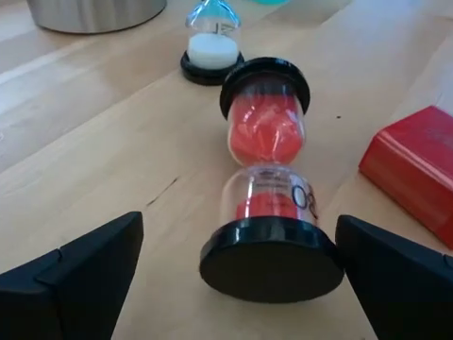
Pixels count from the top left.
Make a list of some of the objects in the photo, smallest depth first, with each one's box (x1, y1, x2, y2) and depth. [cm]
1. red sand hourglass: [200, 58, 344, 303], 8.8 cm
2. white sand hourglass: [181, 0, 243, 85], 20.3 cm

